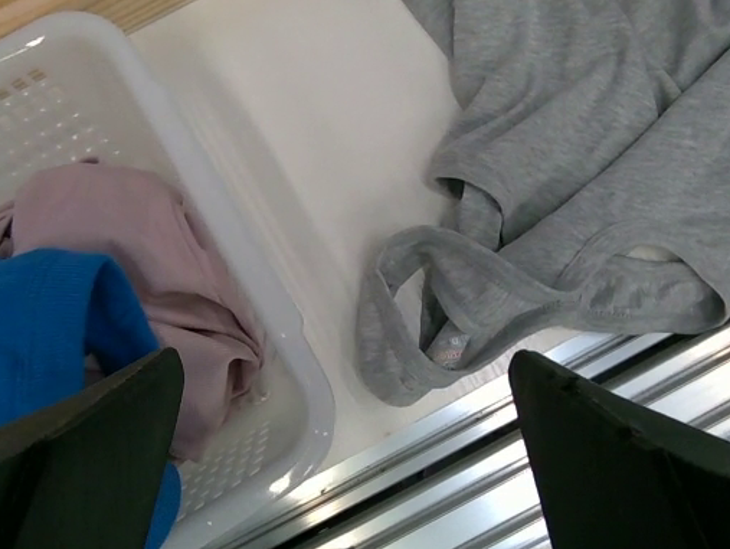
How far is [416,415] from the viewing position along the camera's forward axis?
354mm

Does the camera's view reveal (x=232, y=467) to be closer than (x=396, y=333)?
Yes

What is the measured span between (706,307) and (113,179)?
0.36 metres

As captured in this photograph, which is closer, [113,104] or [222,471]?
[222,471]

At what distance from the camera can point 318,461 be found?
251 mm

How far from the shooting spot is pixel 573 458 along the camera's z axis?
0.11m

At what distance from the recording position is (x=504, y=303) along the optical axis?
310mm

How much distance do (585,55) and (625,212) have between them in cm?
10.3

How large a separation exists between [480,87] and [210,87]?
0.18 metres

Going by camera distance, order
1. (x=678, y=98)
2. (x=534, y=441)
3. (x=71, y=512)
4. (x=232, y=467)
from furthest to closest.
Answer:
1. (x=678, y=98)
2. (x=232, y=467)
3. (x=534, y=441)
4. (x=71, y=512)

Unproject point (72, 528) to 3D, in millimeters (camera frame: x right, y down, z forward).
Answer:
(-48, 42, 89)

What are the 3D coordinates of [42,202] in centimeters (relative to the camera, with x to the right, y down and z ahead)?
(-16.6, -3.7, 28.6)

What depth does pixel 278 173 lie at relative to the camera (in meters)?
0.38

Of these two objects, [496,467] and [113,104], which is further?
[496,467]

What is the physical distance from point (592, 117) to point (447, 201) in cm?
10.3

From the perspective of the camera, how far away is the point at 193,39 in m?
0.39

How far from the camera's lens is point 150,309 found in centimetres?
28.1

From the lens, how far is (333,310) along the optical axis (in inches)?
14.33

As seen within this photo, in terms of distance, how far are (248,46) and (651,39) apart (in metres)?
0.27

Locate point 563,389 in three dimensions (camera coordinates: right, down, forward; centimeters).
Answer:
(4.1, 2.4, 11.6)

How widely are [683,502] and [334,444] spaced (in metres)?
0.29

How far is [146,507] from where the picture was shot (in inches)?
4.76

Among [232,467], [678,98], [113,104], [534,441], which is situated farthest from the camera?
[678,98]
